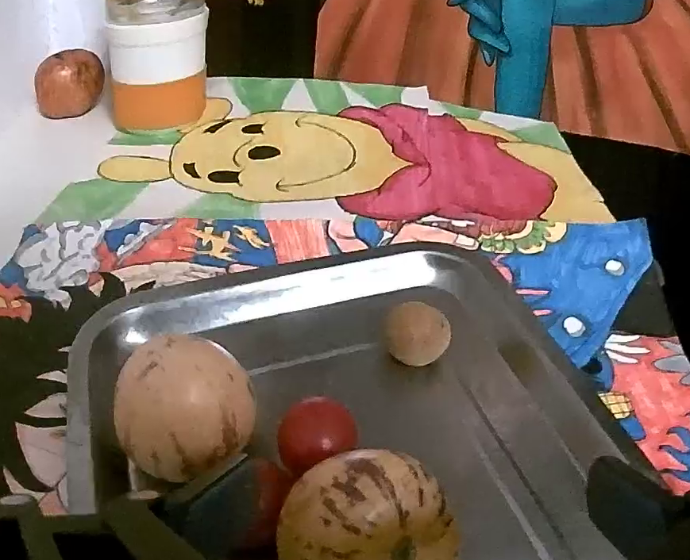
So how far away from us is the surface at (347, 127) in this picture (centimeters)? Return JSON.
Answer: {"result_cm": 46.2}
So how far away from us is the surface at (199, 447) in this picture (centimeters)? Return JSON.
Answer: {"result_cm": 18.8}
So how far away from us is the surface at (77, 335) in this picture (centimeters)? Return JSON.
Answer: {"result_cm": 24.9}
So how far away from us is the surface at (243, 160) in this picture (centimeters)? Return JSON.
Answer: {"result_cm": 41.9}
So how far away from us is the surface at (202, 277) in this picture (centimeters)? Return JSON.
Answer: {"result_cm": 30.0}
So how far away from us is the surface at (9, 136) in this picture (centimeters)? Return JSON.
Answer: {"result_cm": 44.3}
